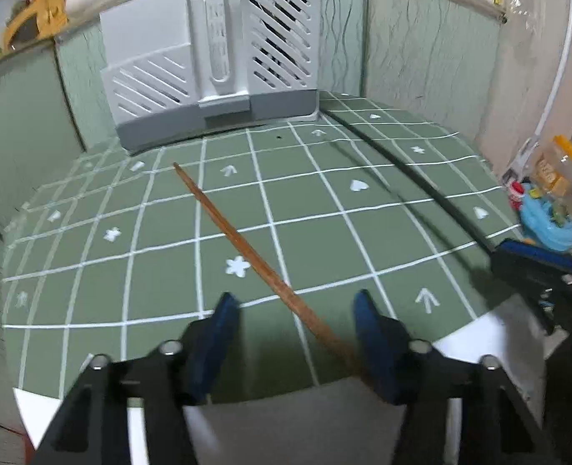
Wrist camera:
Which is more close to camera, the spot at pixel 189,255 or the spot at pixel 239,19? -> the spot at pixel 189,255
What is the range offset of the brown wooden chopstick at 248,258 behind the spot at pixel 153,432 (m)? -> 0.104 m
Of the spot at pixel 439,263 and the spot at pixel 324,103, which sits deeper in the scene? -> the spot at pixel 324,103
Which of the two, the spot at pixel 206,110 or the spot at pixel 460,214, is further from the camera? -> the spot at pixel 206,110
